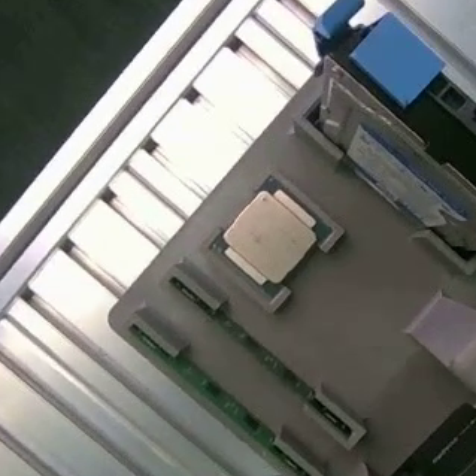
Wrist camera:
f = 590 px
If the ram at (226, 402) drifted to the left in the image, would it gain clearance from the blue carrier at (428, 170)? yes
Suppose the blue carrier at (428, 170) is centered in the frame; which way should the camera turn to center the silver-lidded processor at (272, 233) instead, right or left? left
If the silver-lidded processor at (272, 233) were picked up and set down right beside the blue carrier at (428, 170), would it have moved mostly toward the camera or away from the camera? toward the camera
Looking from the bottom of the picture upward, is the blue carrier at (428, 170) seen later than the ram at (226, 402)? yes
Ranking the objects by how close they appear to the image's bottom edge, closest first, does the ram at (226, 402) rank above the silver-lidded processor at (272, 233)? yes
